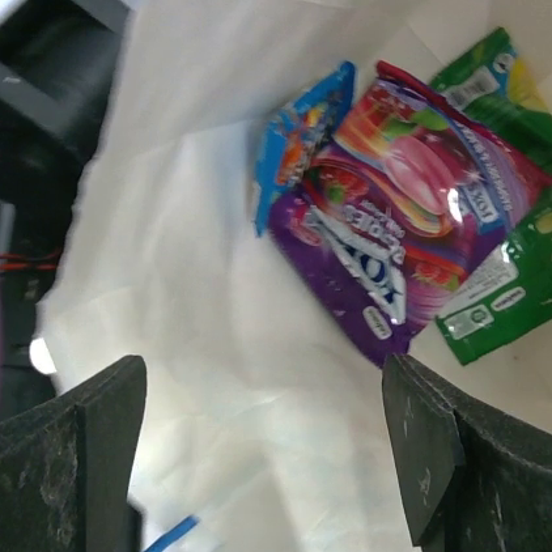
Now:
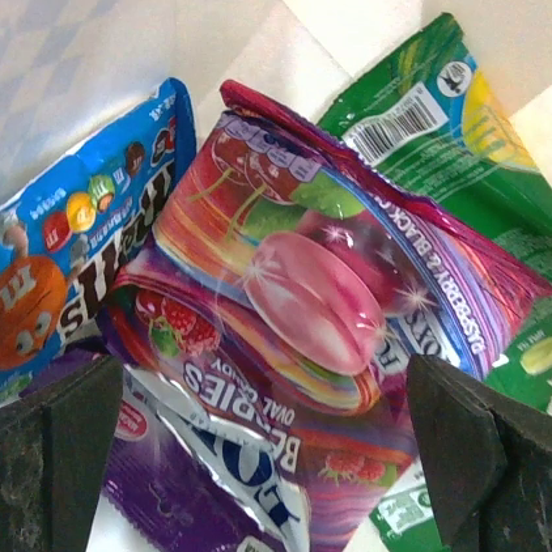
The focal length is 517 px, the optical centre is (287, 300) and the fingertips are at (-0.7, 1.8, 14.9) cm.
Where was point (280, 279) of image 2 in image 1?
[401, 159]
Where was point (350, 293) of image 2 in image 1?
[438, 170]
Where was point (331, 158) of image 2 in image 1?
[432, 101]
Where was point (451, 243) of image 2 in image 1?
[496, 148]
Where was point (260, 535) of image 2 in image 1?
[377, 306]
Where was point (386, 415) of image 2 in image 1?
[454, 242]
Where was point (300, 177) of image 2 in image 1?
[415, 109]
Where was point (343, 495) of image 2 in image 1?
[425, 294]
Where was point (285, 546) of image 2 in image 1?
[391, 315]
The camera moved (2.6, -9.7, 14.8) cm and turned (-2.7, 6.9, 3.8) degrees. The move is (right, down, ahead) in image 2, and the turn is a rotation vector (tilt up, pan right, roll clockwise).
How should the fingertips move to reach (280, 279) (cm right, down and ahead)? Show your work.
Same point in image 1: (401, 159)
Lens distortion: small
Without the rotation = (401, 159) rotated by (2.7, -6.9, -3.8) degrees = (328, 130)
Shift in y = 130 - 279 = -149 px
Pixels from centre = 130 - 300 = -170 px
Depth = (focal length × move down - pixels from centre × move ahead) / shift = (517 × (-9.7) - (-170) × 14.8) / (-149) = (-5014.9 - (-2516)) / (-149) = -2498.9 / (-149) = 16.8 cm
Right of the camera = (x - centre x) × depth / focal length = (280 - 287) × 16.8 / 517 = -0.2 cm
Down from the camera = (y - centre y) × depth / focal length = (279 - 300) × 16.8 / 517 = -0.7 cm
Offset = (right, down, depth) - fingertips = (-0.2, -0.7, 16.8) - (-0.7, 1.8, 14.9) = (0.5, -2.5, 1.9) cm
Is that point where the fingertips would close? no
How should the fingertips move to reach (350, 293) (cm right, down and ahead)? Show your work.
Same point in image 1: (438, 170)
Lens distortion: small
Without the rotation = (438, 170) rotated by (2.7, -6.9, -3.8) degrees = (364, 140)
Shift in y = 140 - 293 = -153 px
Pixels from centre = 140 - 300 = -160 px
Depth = (focal length × move down - pixels from centre × move ahead) / shift = (517 × (-9.7) - (-160) × 14.8) / (-153) = (-5014.9 - (-2368)) / (-153) = -2646.9 / (-153) = 17.3 cm
Right of the camera = (x - centre x) × depth / focal length = (350 - 287) × 17.3 / 517 = 2.1 cm
Down from the camera = (y - centre y) × depth / focal length = (293 - 300) × 17.3 / 517 = -0.2 cm
Offset = (right, down, depth) - fingertips = (2.1, -0.2, 17.3) - (-0.7, 1.8, 14.9) = (2.8, -2.0, 2.4) cm
Is that point where the fingertips would close? no
